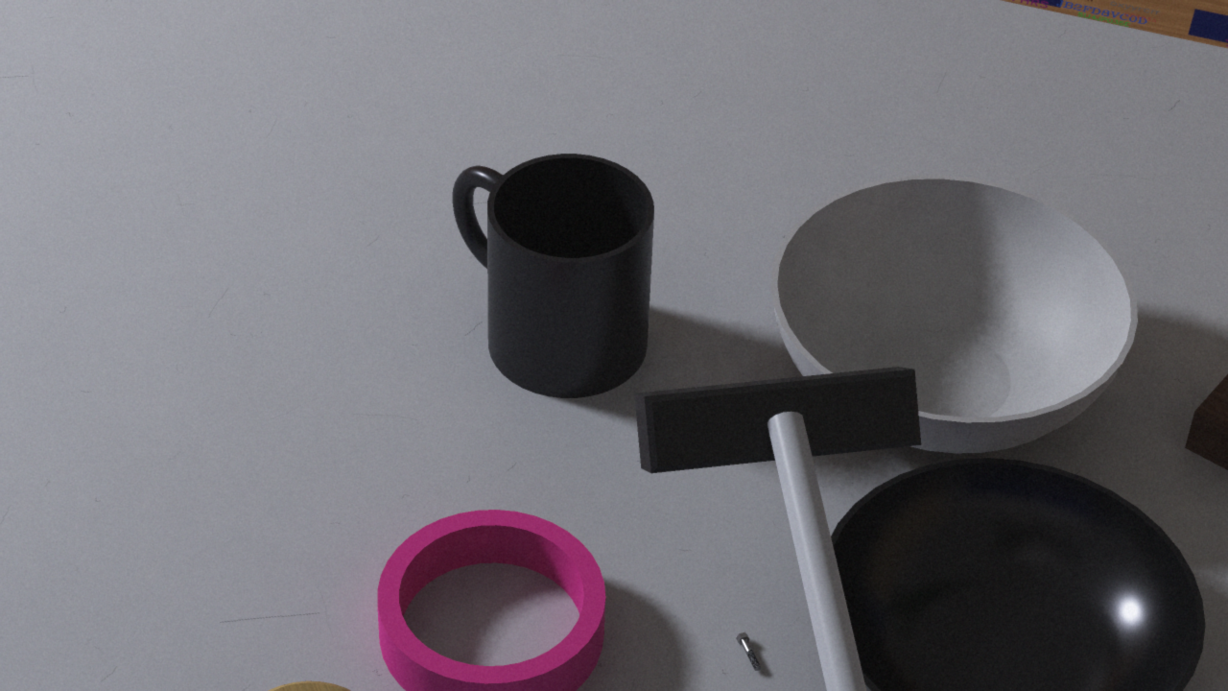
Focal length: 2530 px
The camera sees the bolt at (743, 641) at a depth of 105 cm.
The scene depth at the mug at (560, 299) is 111 cm.
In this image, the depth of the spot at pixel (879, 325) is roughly 119 cm.
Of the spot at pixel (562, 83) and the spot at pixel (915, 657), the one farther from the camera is the spot at pixel (562, 83).
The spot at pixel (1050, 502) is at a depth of 108 cm.
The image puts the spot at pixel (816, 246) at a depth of 118 cm.
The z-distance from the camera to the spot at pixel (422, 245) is 123 cm.
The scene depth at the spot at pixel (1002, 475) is 108 cm.
